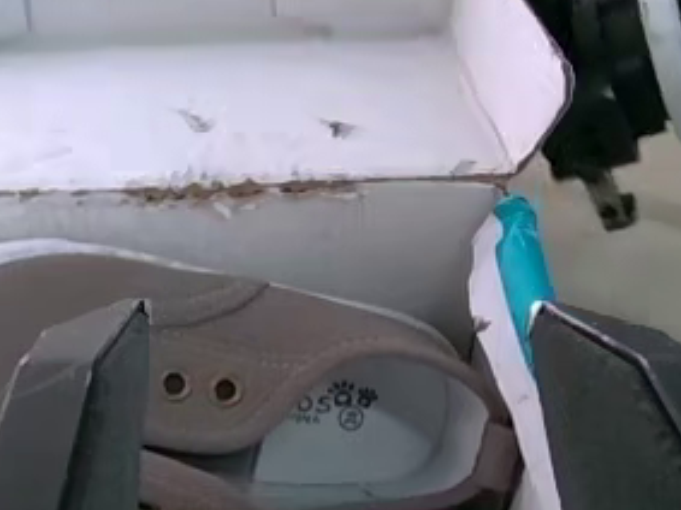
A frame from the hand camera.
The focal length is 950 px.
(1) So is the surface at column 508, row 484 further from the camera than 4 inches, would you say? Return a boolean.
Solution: True
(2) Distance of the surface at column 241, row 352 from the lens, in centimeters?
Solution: 23.8 centimeters.
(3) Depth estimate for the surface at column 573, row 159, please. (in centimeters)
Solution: 32.4 centimeters.
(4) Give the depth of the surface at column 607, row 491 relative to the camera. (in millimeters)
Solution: 82 millimeters.
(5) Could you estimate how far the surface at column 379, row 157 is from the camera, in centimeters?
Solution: 27.0 centimeters.
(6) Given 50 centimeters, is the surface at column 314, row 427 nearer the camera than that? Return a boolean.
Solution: True
